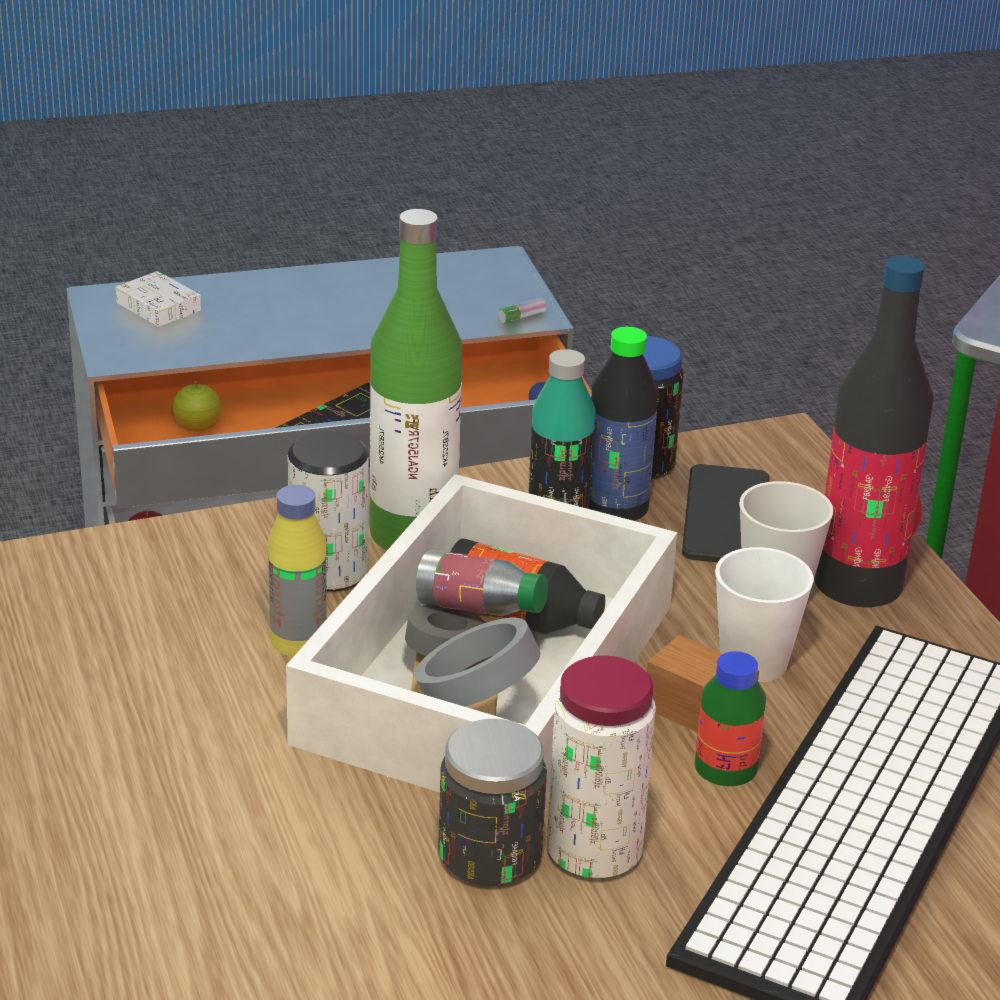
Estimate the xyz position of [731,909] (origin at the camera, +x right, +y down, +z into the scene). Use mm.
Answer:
(159, 281, 1522)

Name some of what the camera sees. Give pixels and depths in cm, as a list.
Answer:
- bottle (478,584): 171.8 cm

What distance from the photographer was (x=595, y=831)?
1538mm

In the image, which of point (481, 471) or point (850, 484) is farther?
point (481, 471)

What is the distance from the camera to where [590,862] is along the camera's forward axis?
1.553m

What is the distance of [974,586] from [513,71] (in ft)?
7.500

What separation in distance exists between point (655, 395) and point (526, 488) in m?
0.165

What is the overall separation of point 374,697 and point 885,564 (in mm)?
475

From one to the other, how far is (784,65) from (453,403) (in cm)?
371.5

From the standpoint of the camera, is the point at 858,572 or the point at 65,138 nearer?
the point at 858,572

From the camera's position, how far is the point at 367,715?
1.633 meters

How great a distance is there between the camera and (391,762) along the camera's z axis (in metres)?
1.647

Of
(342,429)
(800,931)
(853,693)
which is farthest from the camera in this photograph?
(342,429)

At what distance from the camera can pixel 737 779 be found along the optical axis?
5.434 ft

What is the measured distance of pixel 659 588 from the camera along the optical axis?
1.803m

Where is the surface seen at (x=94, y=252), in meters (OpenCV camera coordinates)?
(-0.801, -0.489, 4.385)

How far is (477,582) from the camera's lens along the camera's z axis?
67.67 inches

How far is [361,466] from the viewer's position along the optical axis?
1802 millimetres
